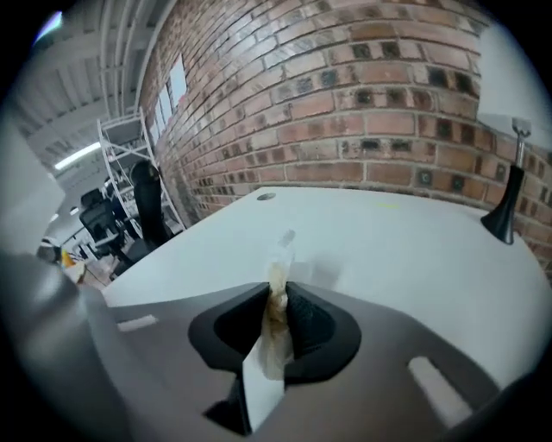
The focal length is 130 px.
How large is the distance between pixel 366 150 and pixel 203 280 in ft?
1.364

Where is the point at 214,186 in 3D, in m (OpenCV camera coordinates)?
(-0.373, -0.193, 0.713)

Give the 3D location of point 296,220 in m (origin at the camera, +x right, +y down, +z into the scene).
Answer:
(0.034, 0.003, 0.236)

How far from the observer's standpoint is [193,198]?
1003mm

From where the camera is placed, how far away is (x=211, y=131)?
1.673ft

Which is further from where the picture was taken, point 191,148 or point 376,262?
point 191,148

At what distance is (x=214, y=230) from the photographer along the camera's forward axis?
261mm

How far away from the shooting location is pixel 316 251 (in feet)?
0.527

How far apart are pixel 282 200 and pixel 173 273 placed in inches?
10.85

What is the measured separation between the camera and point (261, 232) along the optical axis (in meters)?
0.222

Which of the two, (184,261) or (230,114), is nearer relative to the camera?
(184,261)

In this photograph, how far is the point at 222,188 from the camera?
0.676 m

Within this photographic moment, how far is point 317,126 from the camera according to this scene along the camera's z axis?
294 mm

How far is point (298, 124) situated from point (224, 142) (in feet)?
1.154

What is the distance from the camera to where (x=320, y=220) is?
222 mm

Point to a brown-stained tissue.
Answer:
(277, 309)

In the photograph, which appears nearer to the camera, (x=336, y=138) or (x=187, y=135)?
(x=336, y=138)

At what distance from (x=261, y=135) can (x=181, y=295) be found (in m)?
0.470
